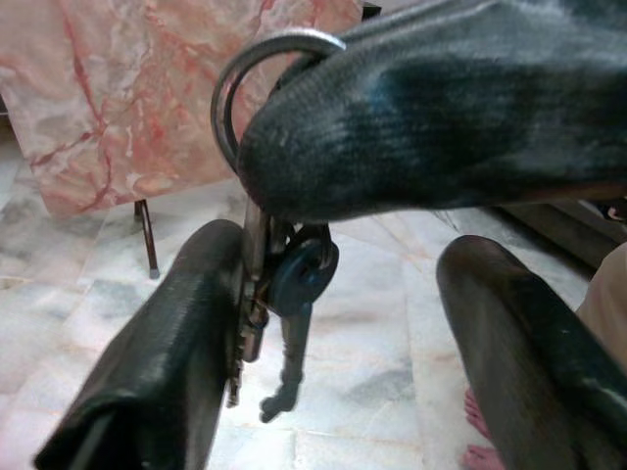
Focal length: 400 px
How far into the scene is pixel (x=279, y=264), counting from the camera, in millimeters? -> about 86 millimeters
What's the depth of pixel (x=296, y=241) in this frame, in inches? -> about 3.4 inches
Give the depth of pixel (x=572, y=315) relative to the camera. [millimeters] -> about 65 millimeters
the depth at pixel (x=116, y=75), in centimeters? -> about 81.1 centimeters
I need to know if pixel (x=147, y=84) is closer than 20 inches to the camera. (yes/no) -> no
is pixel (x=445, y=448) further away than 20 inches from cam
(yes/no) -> yes
